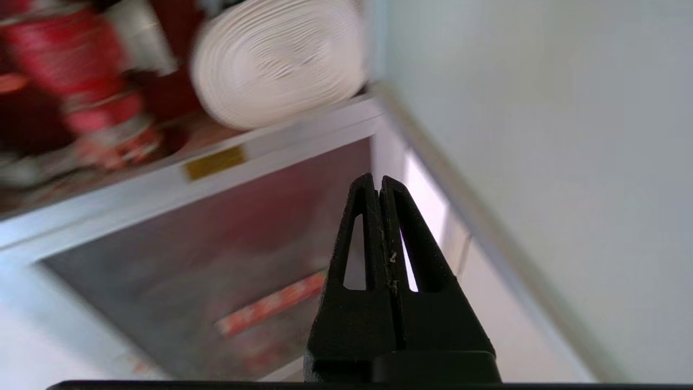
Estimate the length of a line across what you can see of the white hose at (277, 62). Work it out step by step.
Physical size ≈ 26.3 cm
Endpoints: (191, 66), (364, 59)
Size in the image = √((364 − 191)² + (66 − 59)²) = 173 px
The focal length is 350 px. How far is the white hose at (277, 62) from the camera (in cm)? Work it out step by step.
Distance = focal length × physical size ÷ size in the image = 350 × 26.3 ÷ 173 = 53.2 cm
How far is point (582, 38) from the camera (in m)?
0.23
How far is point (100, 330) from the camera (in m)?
0.63
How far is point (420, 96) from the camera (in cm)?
45.3
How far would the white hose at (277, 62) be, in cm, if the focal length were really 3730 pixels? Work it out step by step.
Distance = focal length × physical size ÷ size in the image = 3730 × 26.3 ÷ 173 = 567.0 cm
